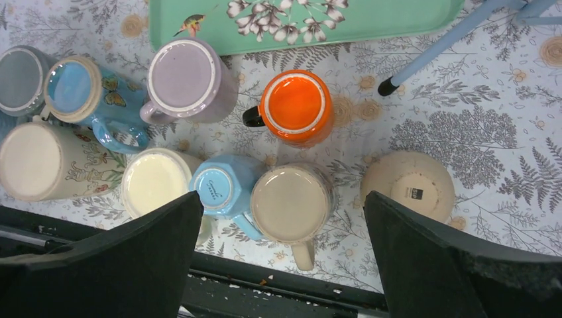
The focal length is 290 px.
<question>If a robot mixed up left and right and fetched what it thought was the left one of the light blue mug at column 225, row 178 and the mug handle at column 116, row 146 in this image, which would it bring, the light blue mug at column 225, row 178 or the mug handle?</question>
<answer>the light blue mug</answer>
<question>After swapping the positions of the beige bottom-up mug at column 293, row 193 and the mug handle in an editor, which side of the beige bottom-up mug at column 293, row 193 is the mug handle on, left or right?</question>
<answer>right</answer>
